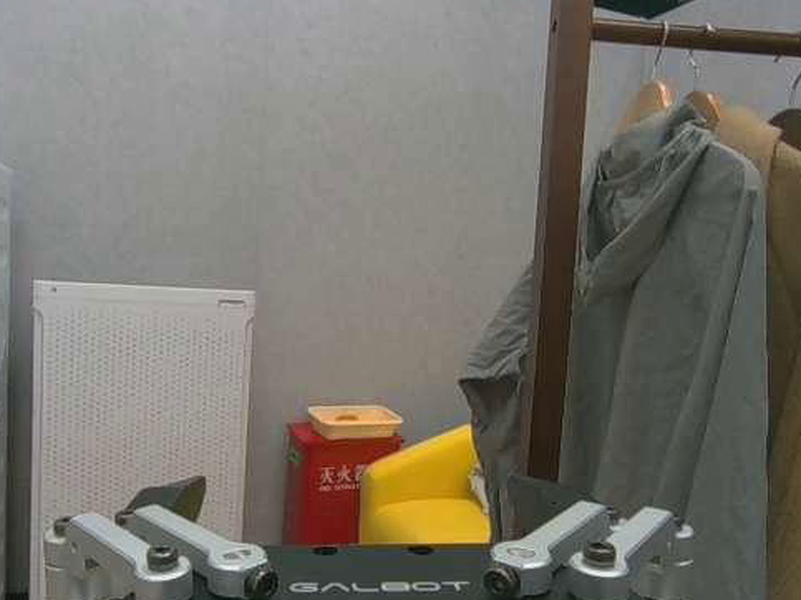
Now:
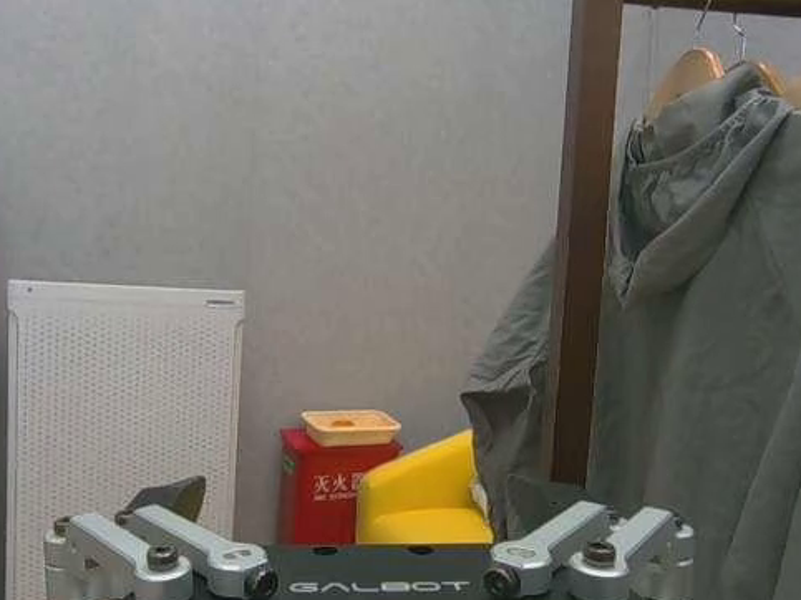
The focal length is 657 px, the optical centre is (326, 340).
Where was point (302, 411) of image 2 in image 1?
[308, 406]
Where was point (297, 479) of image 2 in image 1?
[303, 471]
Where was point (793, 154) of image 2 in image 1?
[710, 178]
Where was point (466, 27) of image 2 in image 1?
[466, 38]
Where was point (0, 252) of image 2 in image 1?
[23, 254]
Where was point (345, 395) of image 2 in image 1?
[350, 391]
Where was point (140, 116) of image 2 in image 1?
[155, 126]
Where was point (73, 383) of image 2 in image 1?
[94, 377]
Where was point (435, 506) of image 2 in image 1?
[435, 496]
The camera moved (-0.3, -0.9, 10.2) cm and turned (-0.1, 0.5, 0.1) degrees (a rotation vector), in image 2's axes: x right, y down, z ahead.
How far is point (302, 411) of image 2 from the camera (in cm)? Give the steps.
In image 1: (308, 406)
Lens distortion: small
Corrected for the turn = (308, 406) rotated by (0.1, -0.5, -0.1) degrees = (302, 405)
Parallax in y = 405 - 411 = -6 px, too small to triangulate
Depth by eye: about 219.5 cm
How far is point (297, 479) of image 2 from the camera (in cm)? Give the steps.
In image 1: (303, 471)
Lens distortion: small
Corrected for the turn = (303, 471) rotated by (0.1, -0.5, -0.1) degrees = (297, 470)
Parallax in y = 470 - 479 = -9 px, too small to triangulate
Depth by eye: about 196.8 cm
